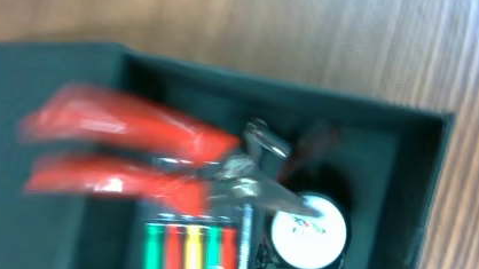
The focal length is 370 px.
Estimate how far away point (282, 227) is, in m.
0.230
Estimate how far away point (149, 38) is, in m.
0.291
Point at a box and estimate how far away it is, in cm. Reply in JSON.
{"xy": [31, 253], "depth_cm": 23.5}
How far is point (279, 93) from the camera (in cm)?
21.4
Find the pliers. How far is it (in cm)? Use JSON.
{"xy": [92, 113], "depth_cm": 16.6}
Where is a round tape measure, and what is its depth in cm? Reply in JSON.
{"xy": [308, 237], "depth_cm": 22.9}
